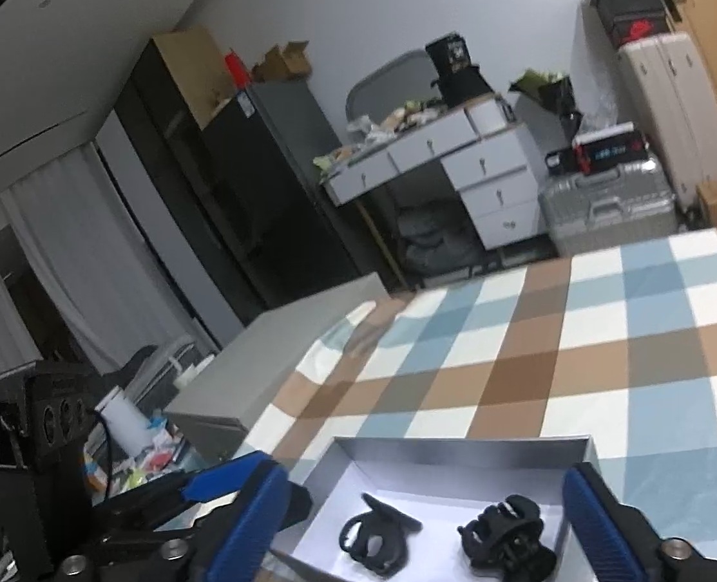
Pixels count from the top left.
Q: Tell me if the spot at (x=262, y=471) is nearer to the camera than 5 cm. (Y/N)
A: N
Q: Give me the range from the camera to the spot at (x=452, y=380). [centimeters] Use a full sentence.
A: Looking through the camera, the spot at (x=452, y=380) is about 37.0 cm away.
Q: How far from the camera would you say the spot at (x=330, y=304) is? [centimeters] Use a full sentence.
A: The image puts the spot at (x=330, y=304) at a depth of 68.3 cm.
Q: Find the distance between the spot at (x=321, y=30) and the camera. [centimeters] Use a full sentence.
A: The spot at (x=321, y=30) is at a depth of 200.1 cm.
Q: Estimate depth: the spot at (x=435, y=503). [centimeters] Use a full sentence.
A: The camera is separated from the spot at (x=435, y=503) by 24.0 cm.
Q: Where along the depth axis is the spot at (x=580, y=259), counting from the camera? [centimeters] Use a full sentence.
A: The camera is separated from the spot at (x=580, y=259) by 44.0 cm.
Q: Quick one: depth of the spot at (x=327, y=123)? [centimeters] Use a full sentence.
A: The spot at (x=327, y=123) is at a depth of 228.5 cm.
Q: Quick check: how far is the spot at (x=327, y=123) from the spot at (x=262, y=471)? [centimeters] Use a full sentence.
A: Going straight from the spot at (x=327, y=123) to the spot at (x=262, y=471) covers 244.0 cm.
